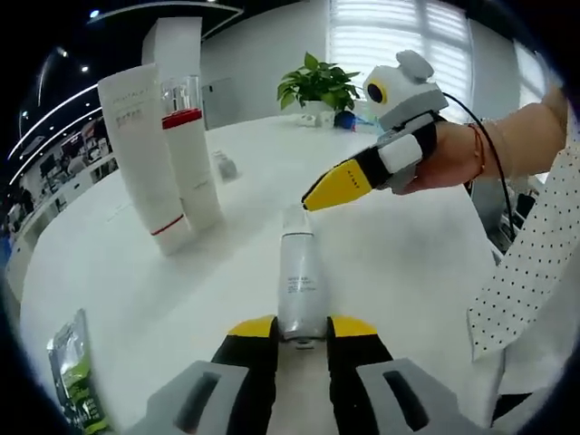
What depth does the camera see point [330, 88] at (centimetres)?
65.5
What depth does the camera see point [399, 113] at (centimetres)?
13.9
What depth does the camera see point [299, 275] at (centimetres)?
11.0
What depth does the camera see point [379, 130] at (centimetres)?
69.4
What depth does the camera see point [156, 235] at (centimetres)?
15.2
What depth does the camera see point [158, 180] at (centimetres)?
13.3
